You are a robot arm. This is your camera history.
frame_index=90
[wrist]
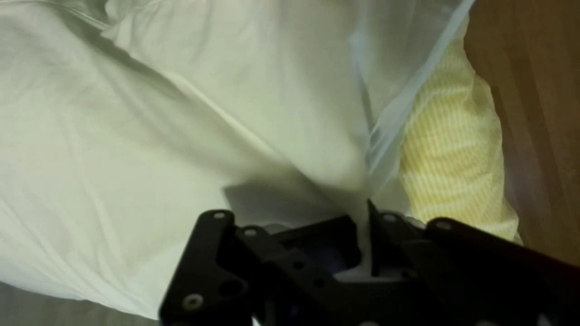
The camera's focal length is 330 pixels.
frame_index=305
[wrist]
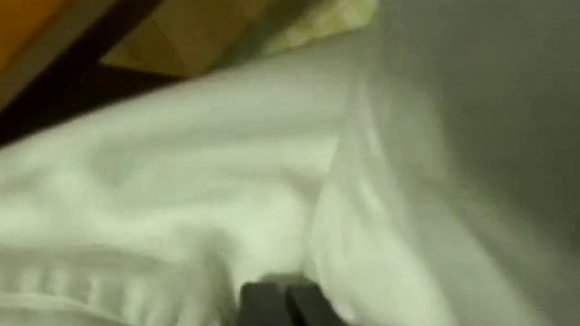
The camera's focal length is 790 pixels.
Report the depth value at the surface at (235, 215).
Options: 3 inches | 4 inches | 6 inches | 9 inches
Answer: 6 inches
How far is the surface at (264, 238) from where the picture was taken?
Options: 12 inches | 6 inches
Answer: 6 inches
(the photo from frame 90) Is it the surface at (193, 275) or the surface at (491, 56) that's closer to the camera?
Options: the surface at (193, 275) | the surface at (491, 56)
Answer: the surface at (193, 275)
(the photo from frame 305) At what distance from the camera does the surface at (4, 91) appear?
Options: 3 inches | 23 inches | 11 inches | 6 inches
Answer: 6 inches
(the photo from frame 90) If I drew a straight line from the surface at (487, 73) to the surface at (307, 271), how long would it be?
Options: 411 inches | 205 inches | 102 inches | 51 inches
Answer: 51 inches
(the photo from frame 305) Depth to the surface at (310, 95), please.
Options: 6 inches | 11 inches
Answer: 6 inches
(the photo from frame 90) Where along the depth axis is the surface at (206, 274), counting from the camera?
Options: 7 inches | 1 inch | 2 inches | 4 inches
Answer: 4 inches
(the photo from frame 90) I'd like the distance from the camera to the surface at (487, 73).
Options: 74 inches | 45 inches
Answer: 45 inches
